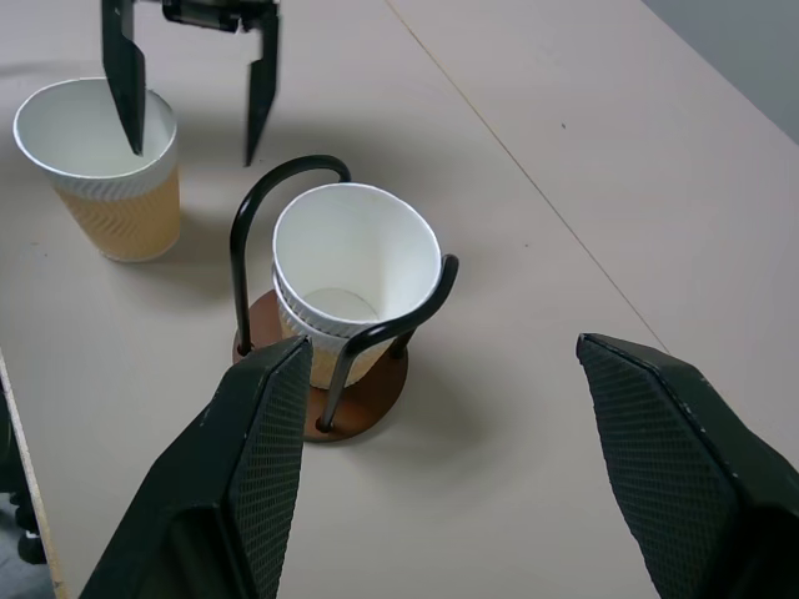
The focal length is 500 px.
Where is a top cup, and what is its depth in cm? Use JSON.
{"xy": [356, 252], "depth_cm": 25.7}
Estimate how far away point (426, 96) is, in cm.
45.2
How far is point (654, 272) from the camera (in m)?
0.410
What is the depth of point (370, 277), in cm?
26.5
